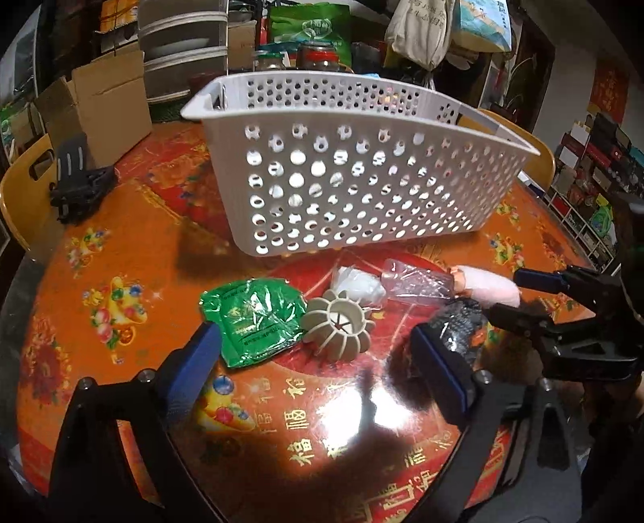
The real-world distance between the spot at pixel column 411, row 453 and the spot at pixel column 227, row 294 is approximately 16 centimetres.
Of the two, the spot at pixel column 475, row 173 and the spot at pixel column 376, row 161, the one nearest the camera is the spot at pixel column 376, row 161.
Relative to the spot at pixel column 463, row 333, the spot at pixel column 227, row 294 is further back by 4 centimetres.
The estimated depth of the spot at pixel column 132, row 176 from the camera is 29 centimetres.
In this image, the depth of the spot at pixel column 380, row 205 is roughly 17 centimetres.
